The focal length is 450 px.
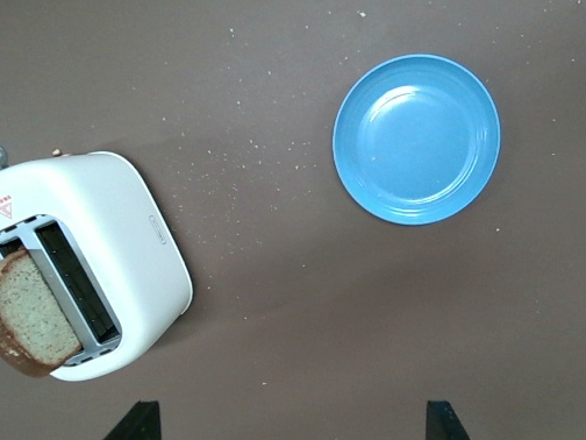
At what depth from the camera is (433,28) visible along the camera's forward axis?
0.525m

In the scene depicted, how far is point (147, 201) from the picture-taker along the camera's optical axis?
557 mm

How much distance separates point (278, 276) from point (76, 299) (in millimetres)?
241

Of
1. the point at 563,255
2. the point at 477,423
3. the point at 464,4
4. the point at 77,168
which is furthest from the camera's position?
the point at 477,423

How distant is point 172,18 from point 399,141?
1.002 feet

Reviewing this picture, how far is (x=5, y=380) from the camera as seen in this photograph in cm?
65.9

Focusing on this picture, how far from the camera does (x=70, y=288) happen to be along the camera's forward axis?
1.518ft

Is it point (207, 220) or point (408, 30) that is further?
point (207, 220)

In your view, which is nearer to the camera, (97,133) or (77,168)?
(77,168)

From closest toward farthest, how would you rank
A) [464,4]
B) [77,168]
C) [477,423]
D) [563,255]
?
[77,168], [464,4], [563,255], [477,423]

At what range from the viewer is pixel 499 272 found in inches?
22.52

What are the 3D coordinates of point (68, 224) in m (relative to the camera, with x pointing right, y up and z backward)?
(-0.210, -0.004, -0.435)

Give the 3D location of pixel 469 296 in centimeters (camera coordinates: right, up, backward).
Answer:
(23.5, -10.2, -58.1)

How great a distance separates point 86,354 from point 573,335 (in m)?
0.603

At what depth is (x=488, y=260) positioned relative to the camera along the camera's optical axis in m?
0.570

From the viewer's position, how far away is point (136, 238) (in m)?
0.495

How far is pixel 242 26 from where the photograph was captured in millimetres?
544

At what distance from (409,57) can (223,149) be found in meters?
0.247

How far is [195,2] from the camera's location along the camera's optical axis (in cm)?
54.4

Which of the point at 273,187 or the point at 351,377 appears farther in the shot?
the point at 351,377

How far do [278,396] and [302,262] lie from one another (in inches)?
7.91

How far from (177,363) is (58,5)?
47.3 cm

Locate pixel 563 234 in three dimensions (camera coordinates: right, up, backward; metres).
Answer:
(0.349, -0.019, -0.556)
